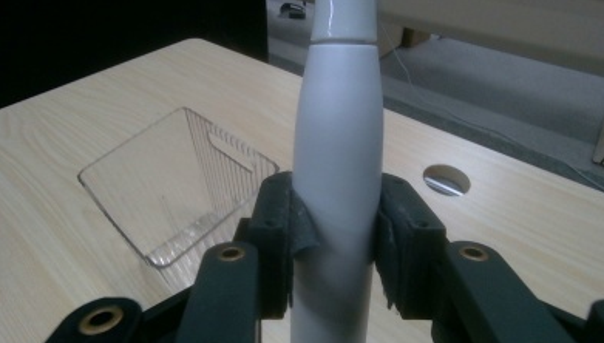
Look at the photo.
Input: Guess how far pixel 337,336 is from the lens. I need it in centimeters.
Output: 9.6
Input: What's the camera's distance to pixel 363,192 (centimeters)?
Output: 8.7
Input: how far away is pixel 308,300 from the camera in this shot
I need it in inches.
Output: 3.7
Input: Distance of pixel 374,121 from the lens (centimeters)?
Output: 8.5
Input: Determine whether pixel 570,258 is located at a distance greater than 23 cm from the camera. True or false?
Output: True.
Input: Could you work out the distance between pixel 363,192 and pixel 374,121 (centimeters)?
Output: 1.8
